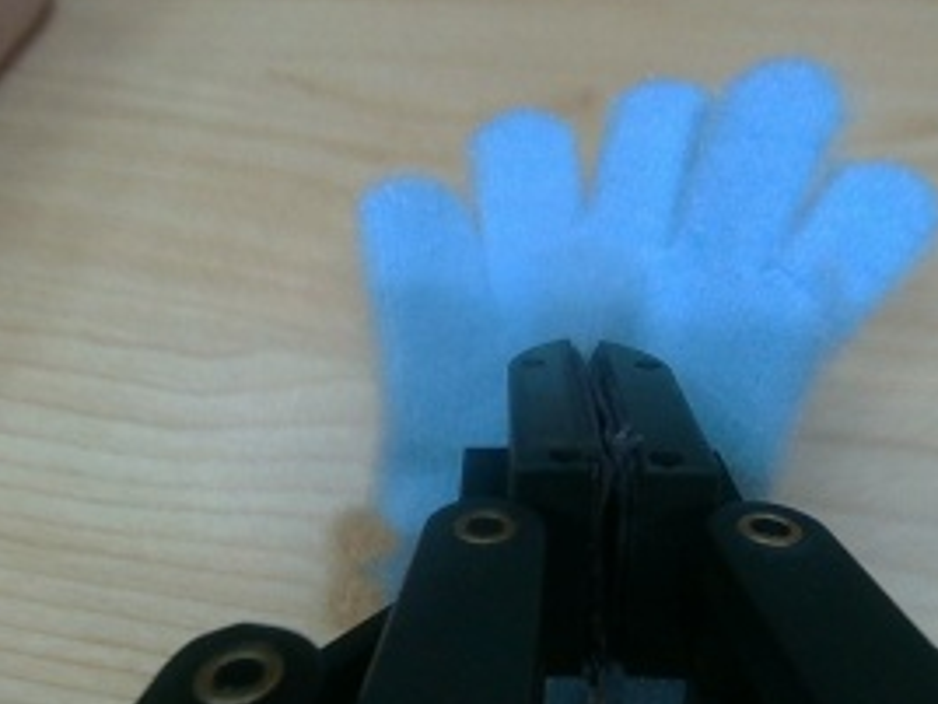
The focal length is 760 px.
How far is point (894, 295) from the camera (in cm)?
17.1
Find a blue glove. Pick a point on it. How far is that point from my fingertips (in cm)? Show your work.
Where the fingertips would meet: pixel (566, 418), depth ≈ 11.2 cm
Blue glove: pixel (736, 243), depth ≈ 14.9 cm
Ahead = object depth − fingertip depth = 14.9 − 11.2 = 3.7 cm
Right of the fingertips ≈ 3.6 cm
Down from the fingertips ≈ -3.2 cm
Straight-line distance = √(ahead² + right² + down²) = √(3.7² + 3.6² + (-3.2)²) = 6.1 cm
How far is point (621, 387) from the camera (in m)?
0.096
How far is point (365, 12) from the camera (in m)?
0.241
